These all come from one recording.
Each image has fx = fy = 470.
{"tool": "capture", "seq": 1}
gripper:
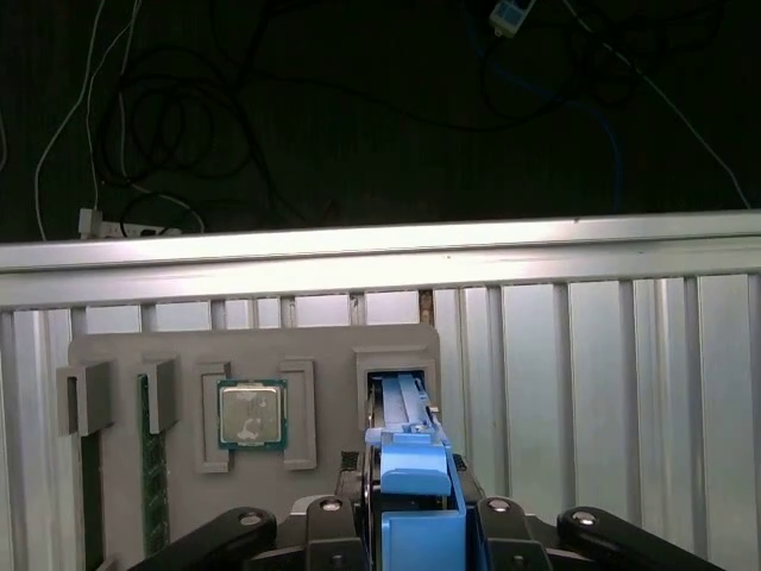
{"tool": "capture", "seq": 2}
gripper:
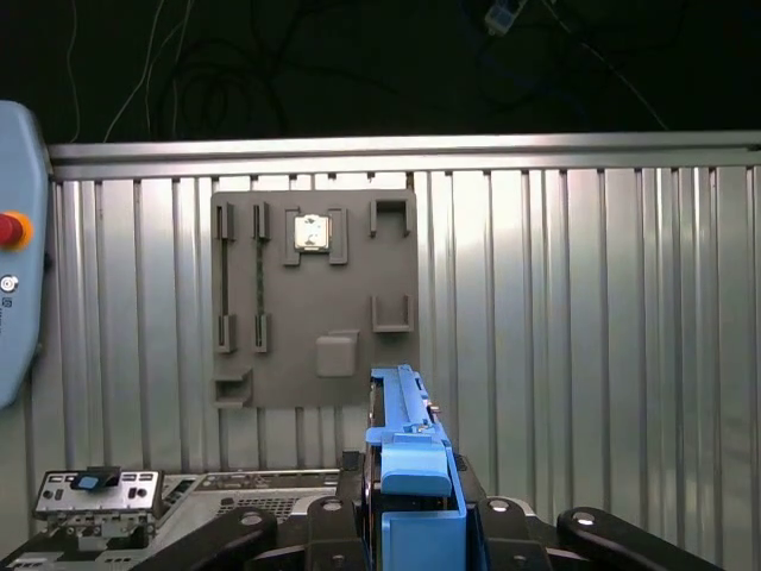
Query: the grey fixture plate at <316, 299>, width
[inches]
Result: I'd estimate 7.9 inches.
